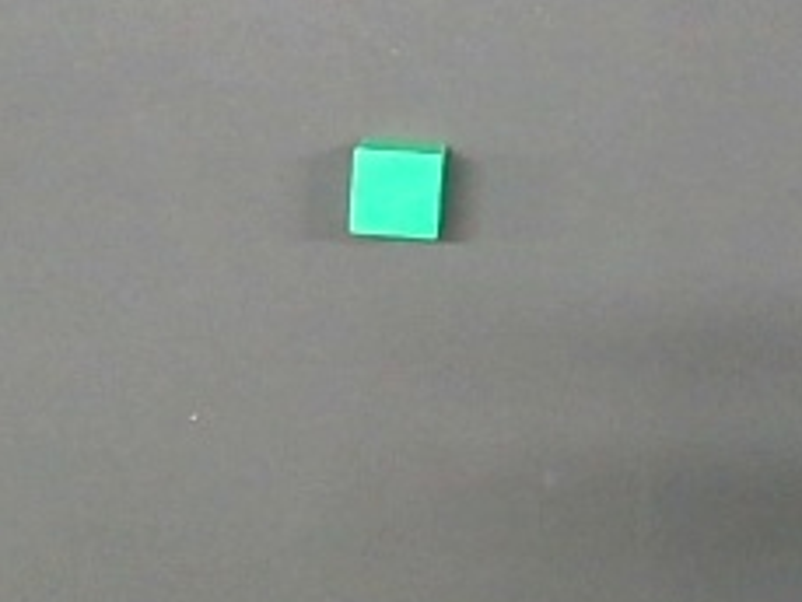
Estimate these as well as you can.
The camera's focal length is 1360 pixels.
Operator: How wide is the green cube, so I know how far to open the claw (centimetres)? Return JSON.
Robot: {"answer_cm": 4.2}
